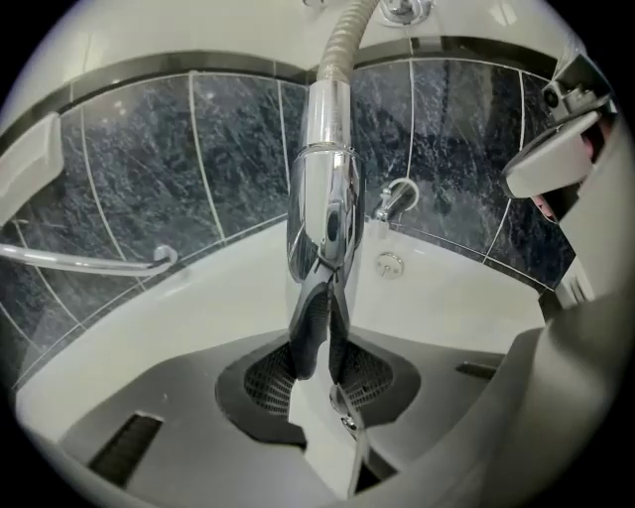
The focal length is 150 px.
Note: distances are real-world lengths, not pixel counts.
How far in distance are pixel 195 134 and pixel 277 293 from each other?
375mm

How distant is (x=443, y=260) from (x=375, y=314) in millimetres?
207

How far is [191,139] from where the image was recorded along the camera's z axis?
0.214m

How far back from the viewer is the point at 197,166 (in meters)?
0.248

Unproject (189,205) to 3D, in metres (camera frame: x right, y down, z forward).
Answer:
(-0.275, -0.100, 0.266)

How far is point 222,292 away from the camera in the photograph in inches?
10.59

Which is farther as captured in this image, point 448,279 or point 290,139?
point 290,139

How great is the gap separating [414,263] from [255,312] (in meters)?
0.370

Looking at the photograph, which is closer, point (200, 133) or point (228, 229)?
point (200, 133)

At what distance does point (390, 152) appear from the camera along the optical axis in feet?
0.971

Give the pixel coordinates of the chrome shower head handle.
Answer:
[322,208]

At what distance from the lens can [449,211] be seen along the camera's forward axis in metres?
0.261

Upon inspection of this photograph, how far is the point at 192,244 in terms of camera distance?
11.84 inches

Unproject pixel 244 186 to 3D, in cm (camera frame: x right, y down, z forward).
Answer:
(-17.8, -16.8, 34.6)

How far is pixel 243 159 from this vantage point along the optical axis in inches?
12.43

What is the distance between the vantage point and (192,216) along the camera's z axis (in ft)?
0.921

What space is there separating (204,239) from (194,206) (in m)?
0.083
